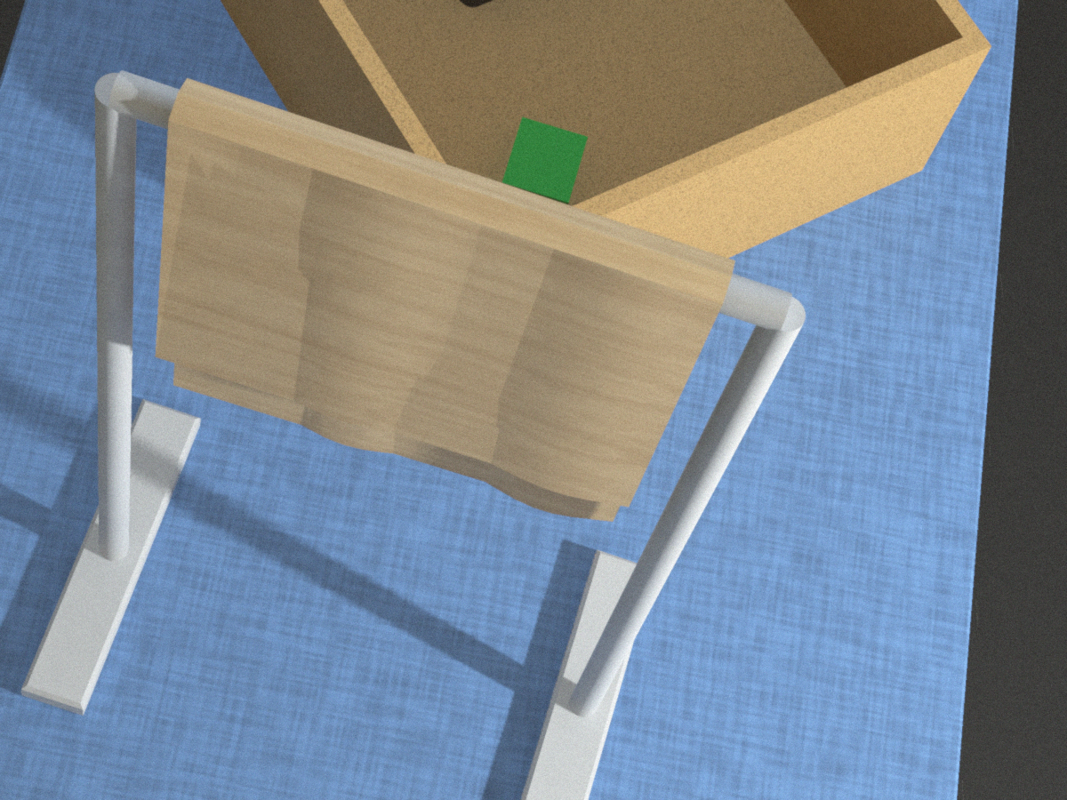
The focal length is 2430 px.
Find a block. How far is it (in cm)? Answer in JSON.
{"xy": [545, 160], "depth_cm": 128.0}
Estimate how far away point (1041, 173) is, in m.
2.31
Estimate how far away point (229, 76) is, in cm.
130.0
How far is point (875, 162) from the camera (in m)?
1.29
